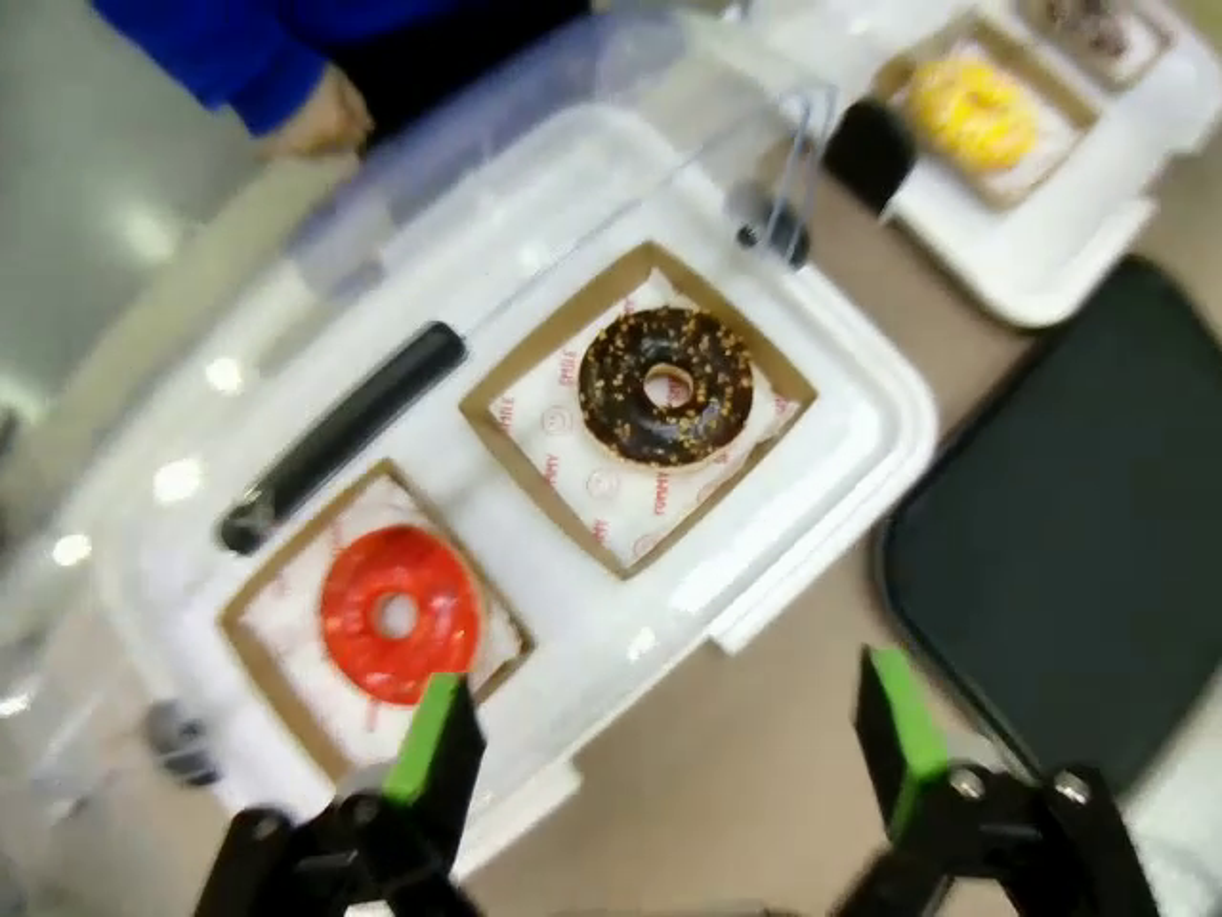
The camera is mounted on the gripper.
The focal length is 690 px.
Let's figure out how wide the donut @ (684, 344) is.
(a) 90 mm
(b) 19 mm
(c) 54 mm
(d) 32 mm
a
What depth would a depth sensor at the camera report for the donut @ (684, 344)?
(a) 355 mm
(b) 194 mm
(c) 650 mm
a
